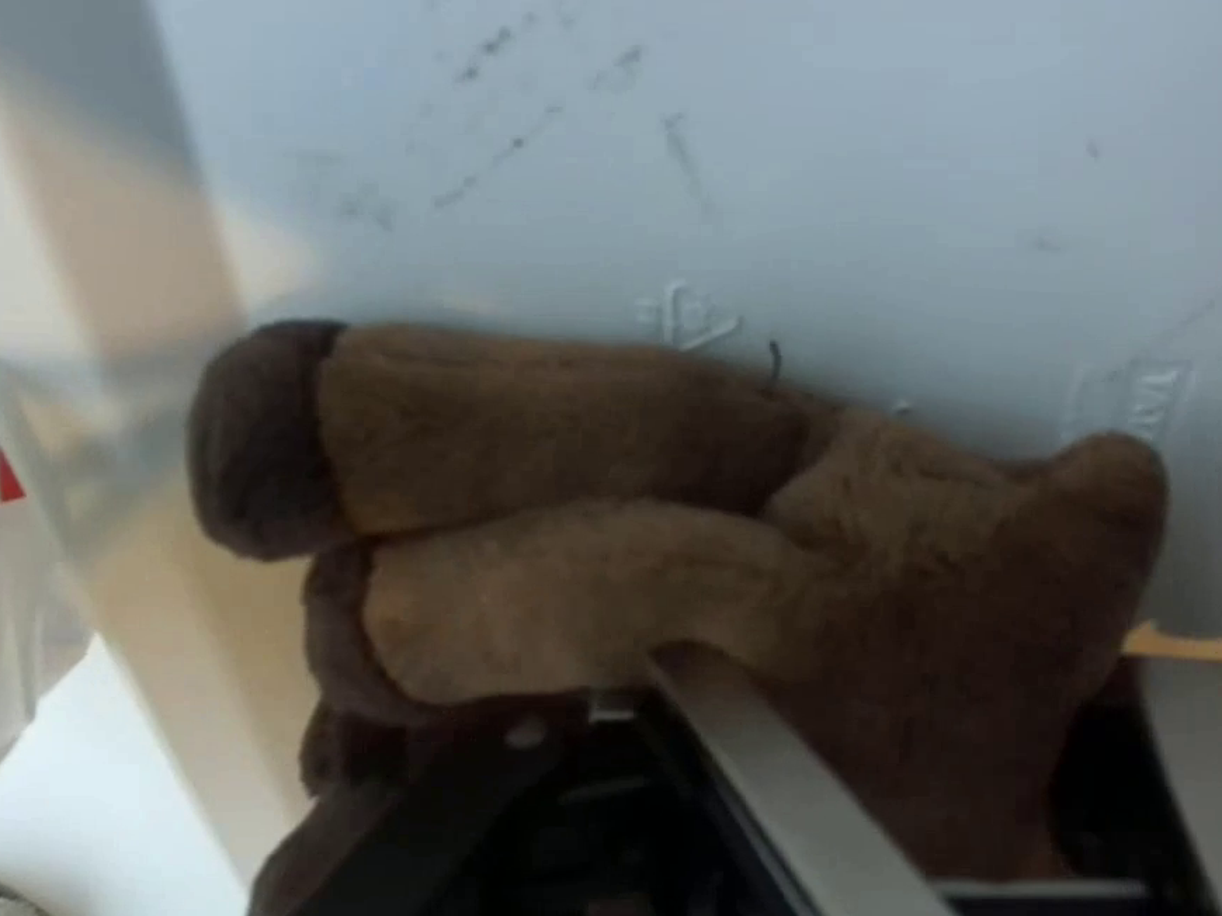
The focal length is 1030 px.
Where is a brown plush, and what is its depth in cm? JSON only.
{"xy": [562, 503], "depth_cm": 13.1}
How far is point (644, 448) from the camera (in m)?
0.131
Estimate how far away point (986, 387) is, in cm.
14.3
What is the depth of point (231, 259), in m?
0.141
